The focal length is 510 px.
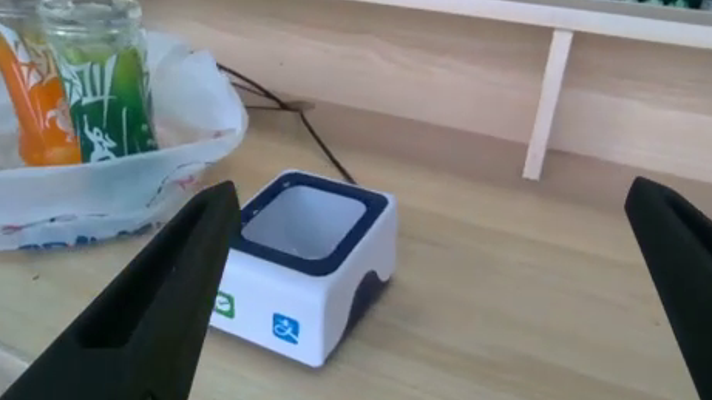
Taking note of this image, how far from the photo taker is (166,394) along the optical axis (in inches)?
3.22

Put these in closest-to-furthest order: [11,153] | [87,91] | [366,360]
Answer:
1. [366,360]
2. [87,91]
3. [11,153]

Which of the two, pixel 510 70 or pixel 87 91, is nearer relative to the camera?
pixel 87 91

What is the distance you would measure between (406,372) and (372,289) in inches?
2.47

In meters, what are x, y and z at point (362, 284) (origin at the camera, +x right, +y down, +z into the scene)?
(0.005, 0.055, 0.324)

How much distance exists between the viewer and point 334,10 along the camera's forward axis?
667mm

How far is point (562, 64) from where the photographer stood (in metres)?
0.476

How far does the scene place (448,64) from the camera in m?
0.623

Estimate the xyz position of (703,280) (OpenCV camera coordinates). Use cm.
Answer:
(6.3, 1.4, 8.5)

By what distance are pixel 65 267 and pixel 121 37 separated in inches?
6.89

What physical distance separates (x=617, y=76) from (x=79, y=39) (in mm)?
501

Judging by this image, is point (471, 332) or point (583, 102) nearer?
point (471, 332)

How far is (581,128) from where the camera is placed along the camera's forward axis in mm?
570

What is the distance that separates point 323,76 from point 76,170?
38.8 cm

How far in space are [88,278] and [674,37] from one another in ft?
1.689

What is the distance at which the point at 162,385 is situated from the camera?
0.266ft

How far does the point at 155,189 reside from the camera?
0.425 metres

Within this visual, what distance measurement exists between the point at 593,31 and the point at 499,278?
249mm

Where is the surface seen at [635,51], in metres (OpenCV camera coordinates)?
(0.293, -0.155, 0.507)

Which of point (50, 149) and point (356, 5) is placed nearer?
point (50, 149)

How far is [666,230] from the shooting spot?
9.8 centimetres

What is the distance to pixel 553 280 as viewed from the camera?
38.4 centimetres

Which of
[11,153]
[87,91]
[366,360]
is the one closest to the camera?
[366,360]
